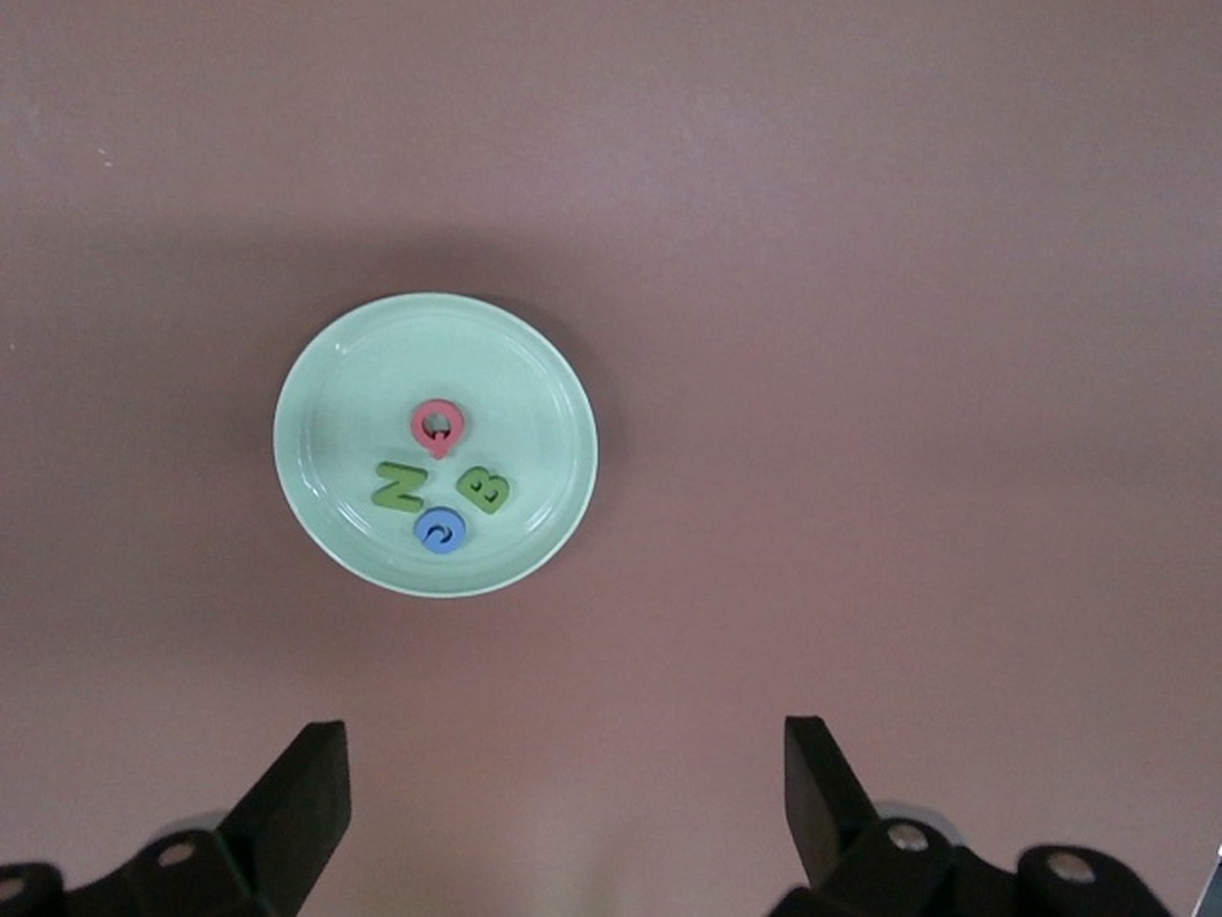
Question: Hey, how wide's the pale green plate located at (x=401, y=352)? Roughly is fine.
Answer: 0.20 metres

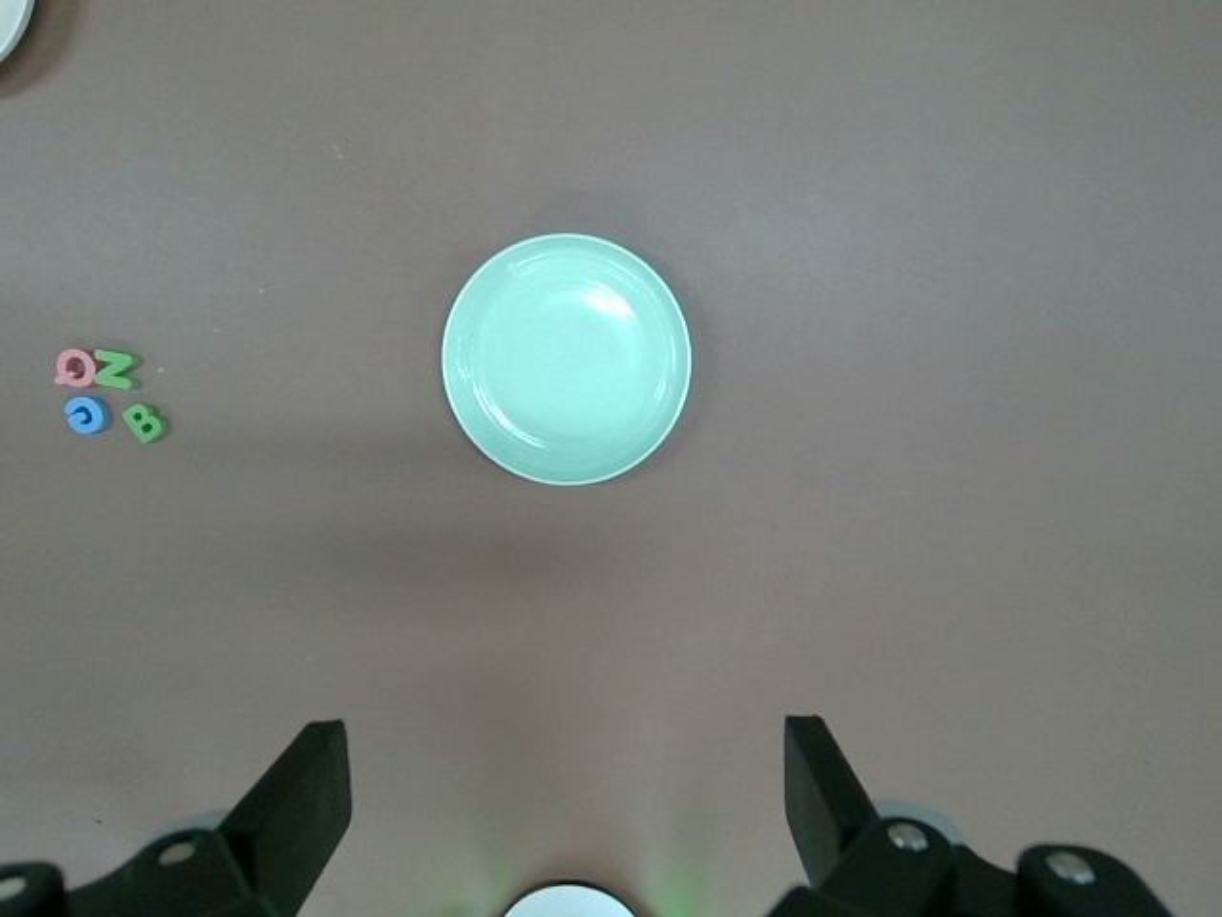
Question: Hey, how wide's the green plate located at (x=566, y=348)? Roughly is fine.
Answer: 0.20 metres

